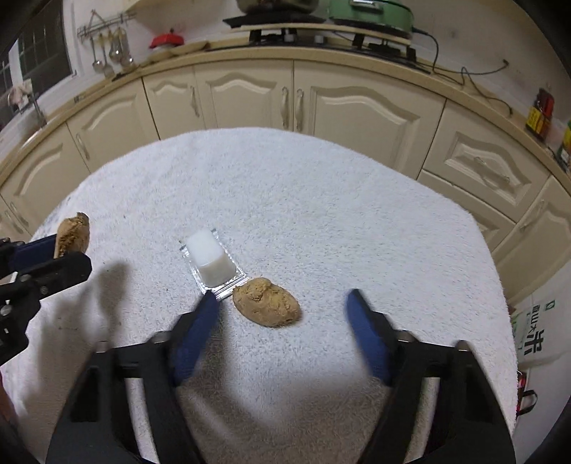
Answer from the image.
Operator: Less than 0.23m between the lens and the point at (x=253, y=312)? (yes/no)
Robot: Yes
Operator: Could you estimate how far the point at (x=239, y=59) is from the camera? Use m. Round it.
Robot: 0.46m
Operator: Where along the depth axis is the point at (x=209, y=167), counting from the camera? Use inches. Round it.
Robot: 7in
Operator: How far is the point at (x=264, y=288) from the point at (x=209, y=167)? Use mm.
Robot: 130mm
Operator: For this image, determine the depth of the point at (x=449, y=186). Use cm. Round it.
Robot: 43cm
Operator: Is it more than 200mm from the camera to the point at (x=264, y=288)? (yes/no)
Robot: No
